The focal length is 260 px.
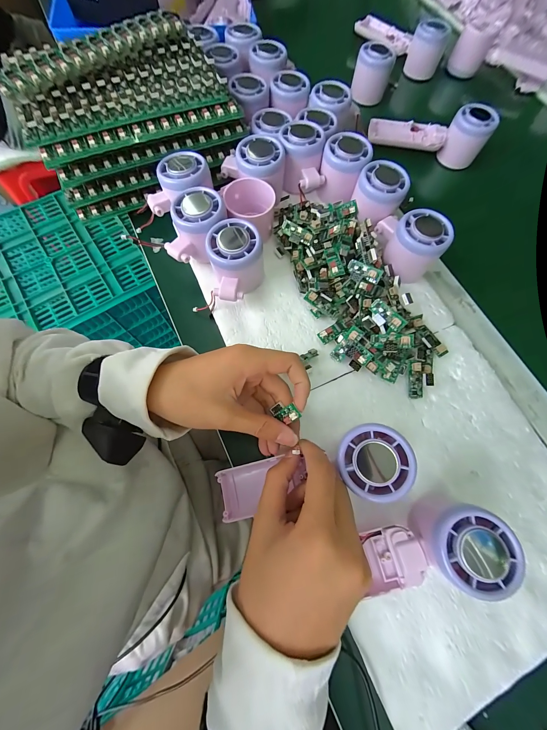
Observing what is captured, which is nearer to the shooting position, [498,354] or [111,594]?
[111,594]

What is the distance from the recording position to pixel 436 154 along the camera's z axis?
39.5 centimetres

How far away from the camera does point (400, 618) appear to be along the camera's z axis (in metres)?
0.21

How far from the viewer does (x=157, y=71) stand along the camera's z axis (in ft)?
0.98

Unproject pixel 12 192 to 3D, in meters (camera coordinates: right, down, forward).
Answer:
(-0.764, -0.505, 0.768)

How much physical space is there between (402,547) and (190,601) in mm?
305

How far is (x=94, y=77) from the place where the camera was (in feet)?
0.94

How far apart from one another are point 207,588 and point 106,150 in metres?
0.55

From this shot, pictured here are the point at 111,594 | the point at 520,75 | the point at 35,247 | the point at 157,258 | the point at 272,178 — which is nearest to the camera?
the point at 111,594

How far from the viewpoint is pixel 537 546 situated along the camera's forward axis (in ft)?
0.77

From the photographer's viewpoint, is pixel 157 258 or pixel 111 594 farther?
pixel 157 258

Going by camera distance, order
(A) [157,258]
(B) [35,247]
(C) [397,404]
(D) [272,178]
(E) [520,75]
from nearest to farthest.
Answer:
(C) [397,404] < (D) [272,178] < (A) [157,258] < (E) [520,75] < (B) [35,247]

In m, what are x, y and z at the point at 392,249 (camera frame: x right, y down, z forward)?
(0.133, -0.129, 0.294)

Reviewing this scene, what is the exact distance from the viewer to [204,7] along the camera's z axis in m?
0.43

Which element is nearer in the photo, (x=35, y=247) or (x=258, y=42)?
(x=258, y=42)

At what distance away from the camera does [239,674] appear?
147mm

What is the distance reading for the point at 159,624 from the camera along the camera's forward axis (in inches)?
12.19

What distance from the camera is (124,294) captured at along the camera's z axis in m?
0.69

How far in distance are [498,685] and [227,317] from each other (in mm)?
387

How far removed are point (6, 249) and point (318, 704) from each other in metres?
1.08

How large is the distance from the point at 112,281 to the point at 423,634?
2.818ft

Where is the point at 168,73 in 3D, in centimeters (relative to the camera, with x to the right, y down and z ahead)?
(-12.1, -33.4, 30.1)

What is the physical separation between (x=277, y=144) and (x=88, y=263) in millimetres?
654
